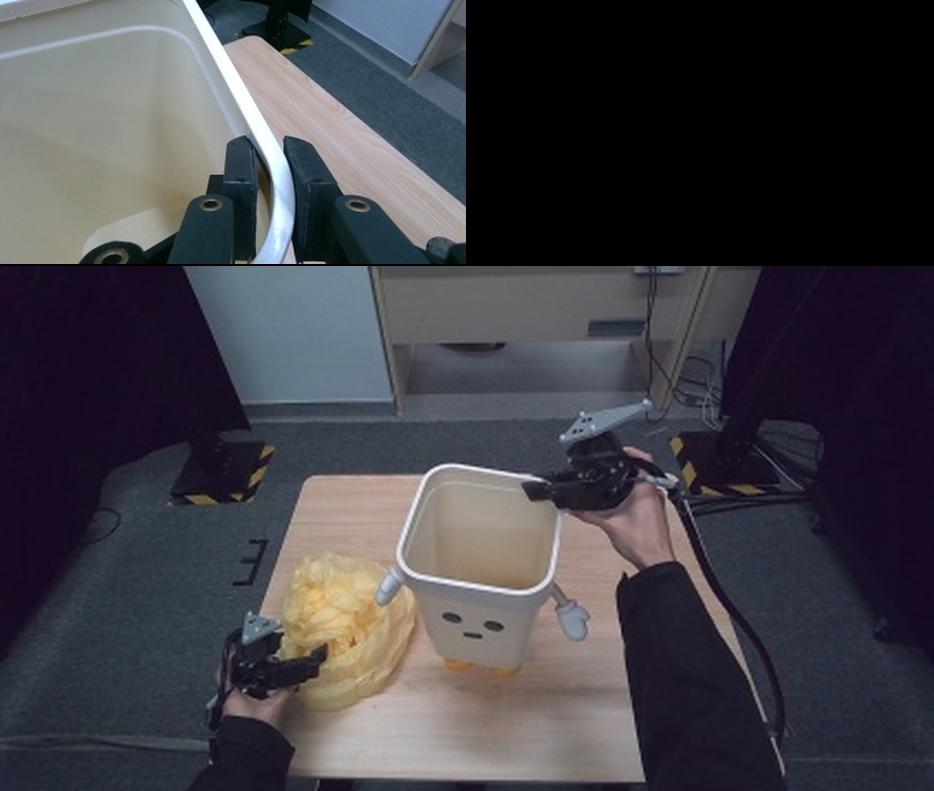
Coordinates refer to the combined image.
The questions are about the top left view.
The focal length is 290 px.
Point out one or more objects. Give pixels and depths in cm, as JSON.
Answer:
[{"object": "white bin", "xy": [255, 116], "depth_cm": 10.0}, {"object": "table", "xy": [334, 116], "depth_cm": 50.5}]

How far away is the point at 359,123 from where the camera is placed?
0.49 metres

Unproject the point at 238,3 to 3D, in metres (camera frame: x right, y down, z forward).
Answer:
(0.038, -0.866, 1.946)

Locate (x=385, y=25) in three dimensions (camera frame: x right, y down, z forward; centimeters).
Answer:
(77.0, -53.7, 142.2)

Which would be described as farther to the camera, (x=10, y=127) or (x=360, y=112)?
(x=360, y=112)

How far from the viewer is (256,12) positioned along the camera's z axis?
1.87m

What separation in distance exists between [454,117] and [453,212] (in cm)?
113.6

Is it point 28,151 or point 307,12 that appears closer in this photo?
point 28,151

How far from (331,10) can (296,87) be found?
1361 millimetres

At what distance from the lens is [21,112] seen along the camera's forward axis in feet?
0.66

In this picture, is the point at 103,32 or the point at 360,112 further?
the point at 360,112

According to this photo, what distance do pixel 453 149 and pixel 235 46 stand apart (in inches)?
42.57

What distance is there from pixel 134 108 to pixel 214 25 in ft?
5.52

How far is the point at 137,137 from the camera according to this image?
252mm

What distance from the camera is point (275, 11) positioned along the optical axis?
5.116 ft

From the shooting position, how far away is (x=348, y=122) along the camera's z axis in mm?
494

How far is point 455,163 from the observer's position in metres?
1.10

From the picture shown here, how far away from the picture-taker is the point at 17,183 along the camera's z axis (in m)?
0.22
